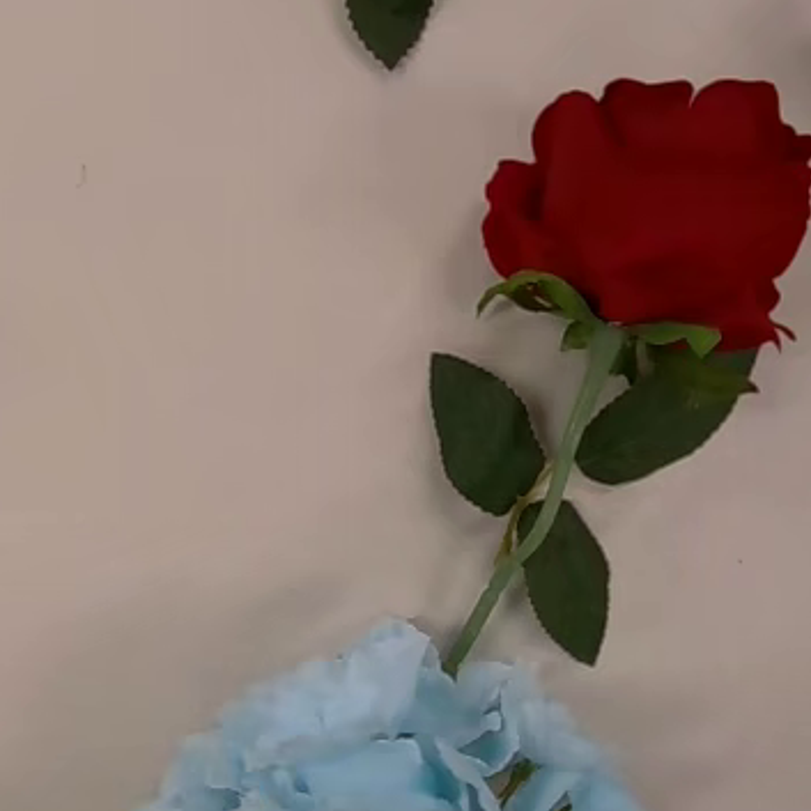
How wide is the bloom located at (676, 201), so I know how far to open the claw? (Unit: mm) Roughly 78 mm.
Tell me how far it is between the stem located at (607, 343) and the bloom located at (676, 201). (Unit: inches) Roughly 1.7 in.
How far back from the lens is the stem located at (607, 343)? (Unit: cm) Roughly 25.1 cm.
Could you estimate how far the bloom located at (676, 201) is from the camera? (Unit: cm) Roughly 22.2 cm.
